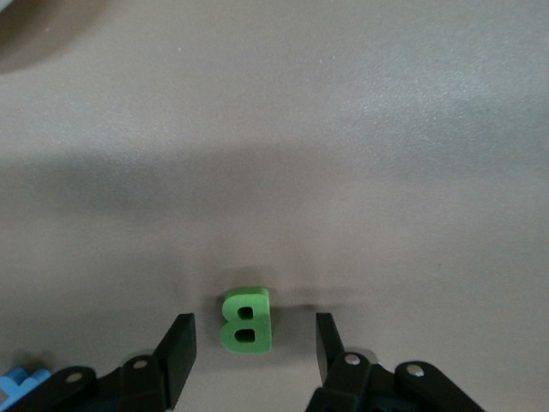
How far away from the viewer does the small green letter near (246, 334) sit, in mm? Depth: 163 millimetres.
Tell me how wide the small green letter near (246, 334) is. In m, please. I'd say 0.02 metres.
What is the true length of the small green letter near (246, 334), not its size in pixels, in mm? It measures roughly 32 millimetres.
